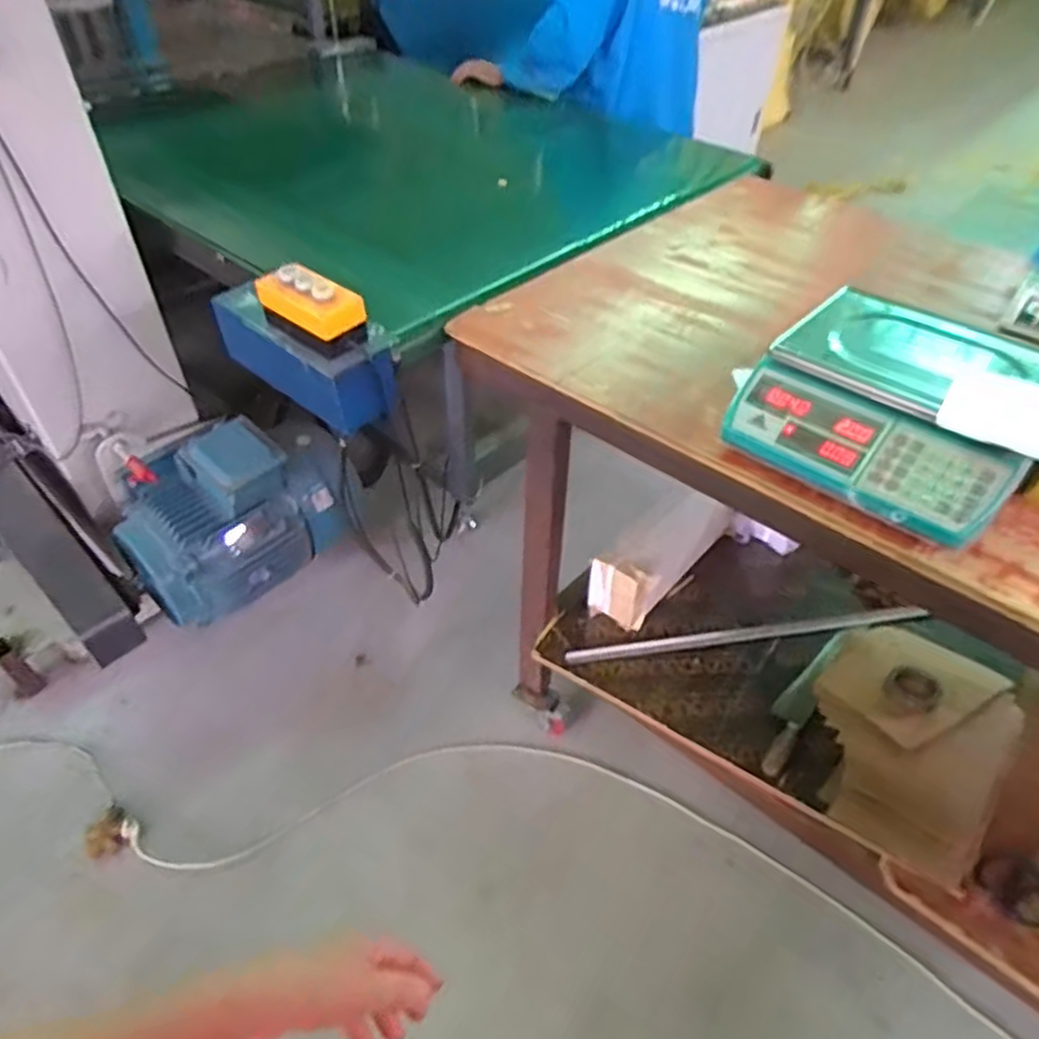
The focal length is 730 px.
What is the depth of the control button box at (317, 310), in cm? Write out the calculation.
Opposite edges: (254, 280), (367, 338)
Actual size ≈ 17.7 cm
Size in pixels = √((367 − 254)² + (338 − 280)²) = 127 px
Depth = focal length × actual size ÷ size in pixels = 730 × 17.7 ÷ 127 = 101.7 cm
